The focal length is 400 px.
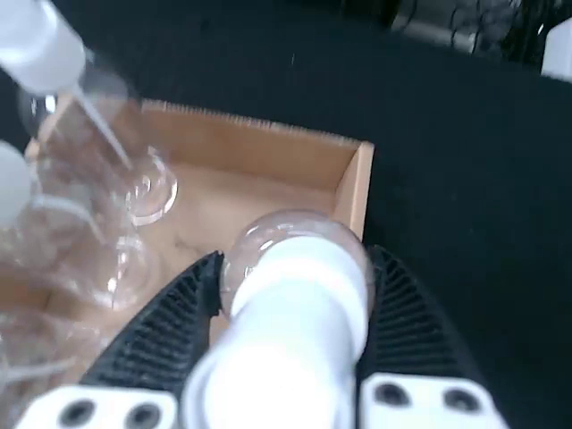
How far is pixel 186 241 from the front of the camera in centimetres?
22.4

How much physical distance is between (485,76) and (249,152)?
16.8cm

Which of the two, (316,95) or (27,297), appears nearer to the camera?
(27,297)

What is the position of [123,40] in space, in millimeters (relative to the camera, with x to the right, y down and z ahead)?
(-105, -113, 272)

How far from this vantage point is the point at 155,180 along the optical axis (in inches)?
8.81

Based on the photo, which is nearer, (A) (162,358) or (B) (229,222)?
(A) (162,358)

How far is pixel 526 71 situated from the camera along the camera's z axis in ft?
0.88

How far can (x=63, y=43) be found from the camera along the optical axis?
12.8 cm

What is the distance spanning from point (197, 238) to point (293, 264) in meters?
0.14

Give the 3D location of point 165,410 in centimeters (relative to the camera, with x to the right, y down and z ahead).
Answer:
(-2.1, 3.6, 7.3)

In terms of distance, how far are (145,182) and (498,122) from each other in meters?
0.22

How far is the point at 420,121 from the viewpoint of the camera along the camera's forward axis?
0.830 ft

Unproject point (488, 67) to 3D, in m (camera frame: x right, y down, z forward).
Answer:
(0.136, -0.094, 0.268)

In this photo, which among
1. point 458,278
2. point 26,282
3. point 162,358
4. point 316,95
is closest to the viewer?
point 162,358

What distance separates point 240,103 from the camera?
0.837 ft

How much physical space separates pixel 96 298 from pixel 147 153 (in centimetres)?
7.9

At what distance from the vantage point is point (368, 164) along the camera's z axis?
185 mm

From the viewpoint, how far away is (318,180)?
0.23 meters

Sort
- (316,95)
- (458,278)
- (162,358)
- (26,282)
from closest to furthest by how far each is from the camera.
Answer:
(162,358) → (26,282) → (458,278) → (316,95)

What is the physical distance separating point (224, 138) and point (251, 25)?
0.364 ft

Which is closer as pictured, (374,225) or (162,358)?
(162,358)

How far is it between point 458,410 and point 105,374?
0.222ft

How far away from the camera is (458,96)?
26.0 centimetres
